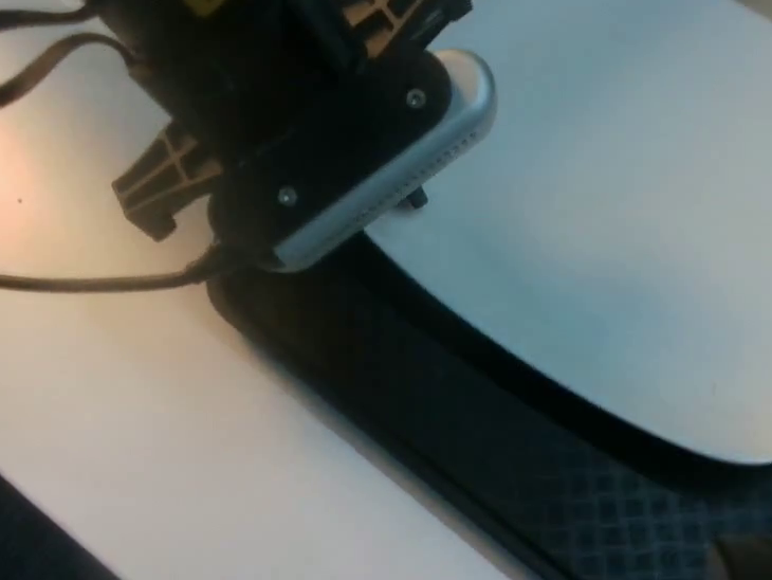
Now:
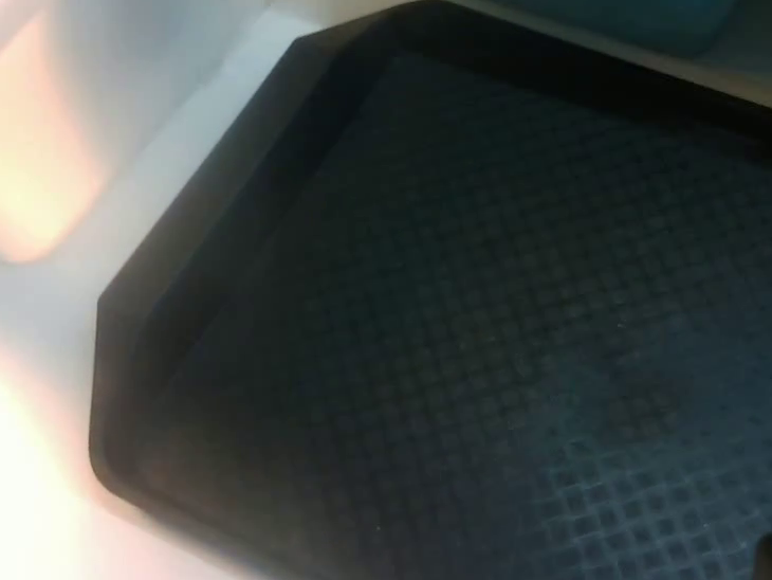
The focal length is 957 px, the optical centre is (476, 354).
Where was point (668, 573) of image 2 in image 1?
[750, 523]
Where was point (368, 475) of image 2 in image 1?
[469, 364]
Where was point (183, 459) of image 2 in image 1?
[290, 309]
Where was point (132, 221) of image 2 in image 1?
hidden
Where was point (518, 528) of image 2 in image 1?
[608, 447]
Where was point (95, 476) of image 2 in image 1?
[204, 307]
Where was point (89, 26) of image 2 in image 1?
out of view
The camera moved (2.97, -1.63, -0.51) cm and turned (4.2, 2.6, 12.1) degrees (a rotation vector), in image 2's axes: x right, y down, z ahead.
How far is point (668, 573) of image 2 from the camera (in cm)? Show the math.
Same point in image 1: (750, 523)
Lens distortion: small
Corrected for the turn = (750, 523) rotated by (-4.2, -2.6, -12.1) degrees = (744, 536)
Shift in x = 744 - 668 = 76 px
Pixels from centre = 744 - 476 = 268 px
Depth = (focal length · move right - pixels from centre · move ahead) / shift = (957 · 2.97 - 268 · (-0.51)) / 76 = (2842.29 - (-136.68)) / 76 = 2978.97 / 76 = 39.2 cm
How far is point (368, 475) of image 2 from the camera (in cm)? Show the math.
Same point in image 1: (469, 364)
Lens distortion: small
Corrected for the turn = (469, 364) rotated by (-4.2, -2.6, -12.1) degrees = (435, 440)
Shift in x = 435 - 368 = 67 px
Pixels from centre = 435 - 476 = -41 px
Depth = (focal length · move right - pixels from centre · move ahead) / shift = (957 · 2.97 - (-41) · (-0.51)) / 67 = (2842.29 - 20.91) / 67 = 2821.38 / 67 = 42.1 cm
